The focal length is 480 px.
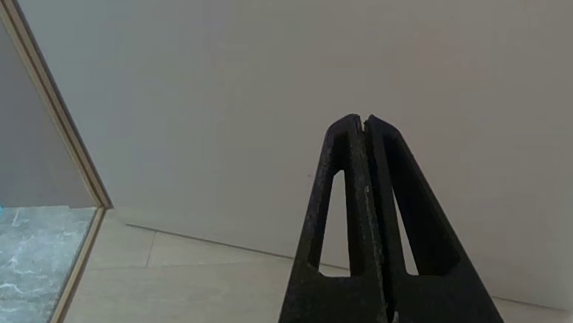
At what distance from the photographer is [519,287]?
0.828m

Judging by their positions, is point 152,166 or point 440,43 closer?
point 440,43

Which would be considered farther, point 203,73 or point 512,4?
point 203,73

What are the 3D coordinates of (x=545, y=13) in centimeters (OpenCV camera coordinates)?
(29.1, -16.6, 51.1)

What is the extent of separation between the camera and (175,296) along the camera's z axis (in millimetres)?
947

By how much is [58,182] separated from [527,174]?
920 mm

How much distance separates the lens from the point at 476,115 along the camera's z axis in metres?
0.627

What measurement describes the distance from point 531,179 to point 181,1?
554 millimetres

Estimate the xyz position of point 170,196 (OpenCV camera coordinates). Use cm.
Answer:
(-22.7, 6.8, 96.3)

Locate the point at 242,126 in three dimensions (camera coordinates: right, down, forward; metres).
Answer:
(-0.070, -0.056, 0.777)

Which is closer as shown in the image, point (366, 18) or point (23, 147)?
point (366, 18)

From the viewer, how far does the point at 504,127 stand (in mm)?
625

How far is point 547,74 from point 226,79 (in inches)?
17.27

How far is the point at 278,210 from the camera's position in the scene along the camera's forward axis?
89.1 cm

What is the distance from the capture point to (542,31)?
1.725 feet

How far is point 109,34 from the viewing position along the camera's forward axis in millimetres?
736

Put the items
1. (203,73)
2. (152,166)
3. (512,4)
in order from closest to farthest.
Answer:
(512,4), (203,73), (152,166)

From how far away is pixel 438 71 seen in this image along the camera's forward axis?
0.602 meters

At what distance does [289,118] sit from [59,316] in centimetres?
58.8

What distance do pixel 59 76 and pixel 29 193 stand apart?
0.381 metres

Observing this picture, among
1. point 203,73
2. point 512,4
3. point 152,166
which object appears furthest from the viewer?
point 152,166

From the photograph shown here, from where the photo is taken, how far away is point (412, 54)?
59.7cm

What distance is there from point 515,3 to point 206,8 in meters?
0.390
